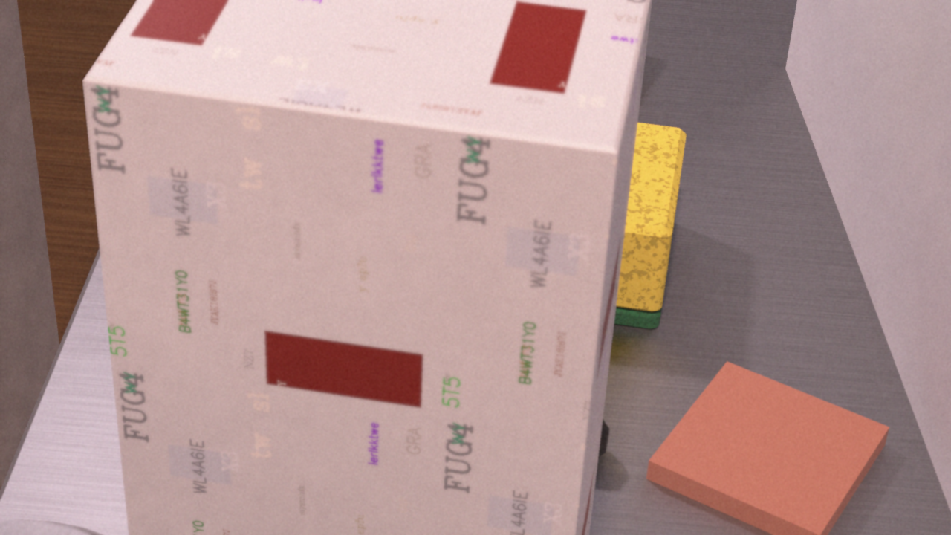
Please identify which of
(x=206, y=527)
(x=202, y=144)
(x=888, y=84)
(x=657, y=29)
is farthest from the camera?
(x=657, y=29)

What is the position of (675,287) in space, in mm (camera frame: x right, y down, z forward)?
(64, 7, 579)

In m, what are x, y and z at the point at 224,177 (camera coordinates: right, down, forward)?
(-0.048, -0.017, 0.348)

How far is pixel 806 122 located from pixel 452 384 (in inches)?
12.76

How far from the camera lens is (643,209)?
21.53 inches

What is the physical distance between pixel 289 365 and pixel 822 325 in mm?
242

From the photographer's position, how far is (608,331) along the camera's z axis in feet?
1.336

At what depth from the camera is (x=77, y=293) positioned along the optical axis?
6.147ft

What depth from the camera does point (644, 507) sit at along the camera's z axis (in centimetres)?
50.1

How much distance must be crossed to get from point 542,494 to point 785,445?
148 mm

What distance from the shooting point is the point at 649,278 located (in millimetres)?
549

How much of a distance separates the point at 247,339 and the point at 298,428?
0.081 feet

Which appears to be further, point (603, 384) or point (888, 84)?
point (888, 84)

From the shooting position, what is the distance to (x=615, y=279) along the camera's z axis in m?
0.407

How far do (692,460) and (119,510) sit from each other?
15.7 centimetres

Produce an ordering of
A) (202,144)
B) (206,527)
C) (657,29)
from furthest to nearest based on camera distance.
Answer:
(657,29) → (206,527) → (202,144)

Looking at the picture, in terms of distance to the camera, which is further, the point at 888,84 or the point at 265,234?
the point at 888,84

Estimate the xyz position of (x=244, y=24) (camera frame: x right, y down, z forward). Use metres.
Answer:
(-0.045, -0.048, 0.358)

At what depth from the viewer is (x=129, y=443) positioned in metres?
0.396

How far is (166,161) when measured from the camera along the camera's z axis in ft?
1.144

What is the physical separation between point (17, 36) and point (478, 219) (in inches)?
32.94

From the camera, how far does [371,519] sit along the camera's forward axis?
0.397 metres
